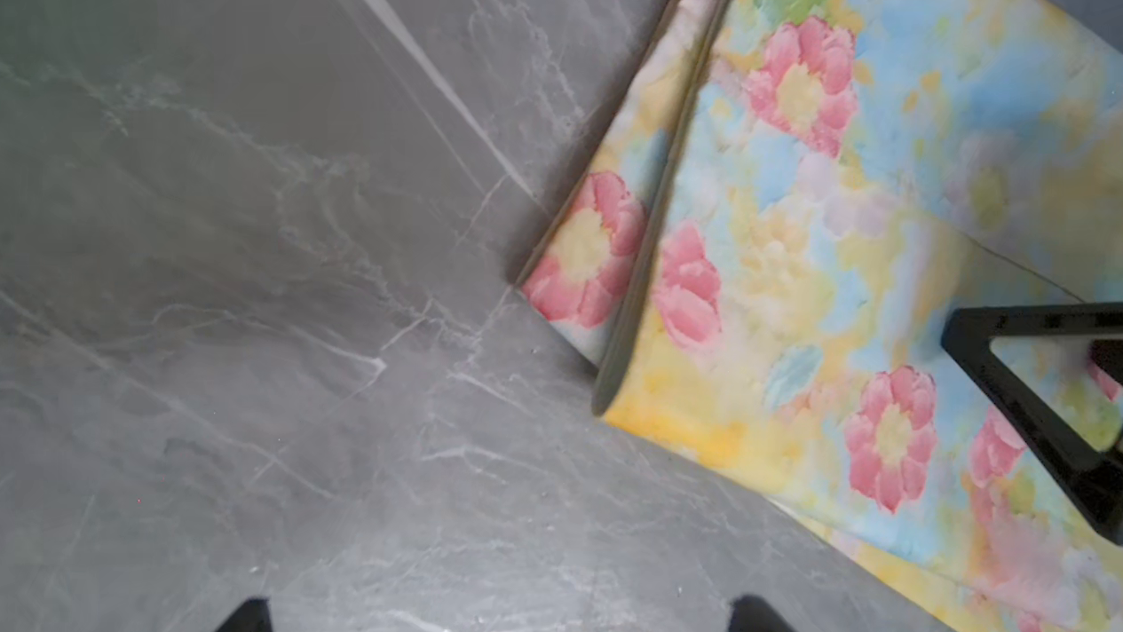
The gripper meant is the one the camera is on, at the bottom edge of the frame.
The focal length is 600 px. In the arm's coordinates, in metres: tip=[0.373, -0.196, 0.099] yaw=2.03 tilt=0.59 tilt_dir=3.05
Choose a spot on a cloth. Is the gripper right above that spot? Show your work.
Cloth: at (884, 149)
Where the gripper would land: (413, 487)
Offset right in the picture ≈ 0.169 m
Offset up in the picture ≈ 0.102 m
Picture right, in the arm's axes = (cos(yaw), sin(yaw)) = (cos(2.03), sin(2.03)) = (-0.443, 0.896)
Picture up, in the arm's axes = (-sin(yaw), cos(yaw)) = (-0.896, -0.443)
Move = offset right × picture right + offset up × picture up = 0.169 × (-0.443, 0.896) + 0.102 × (-0.896, -0.443) = (-0.166, 0.106) m
Target = tip + move = (0.373, -0.196) + (-0.166, 0.106) = (0.207, -0.090) m
Length of the move = √((-0.166)² + 0.106²) = 0.197 m
Lined up (within 0.02 m)? 0.197 ≥ 0.02, so no
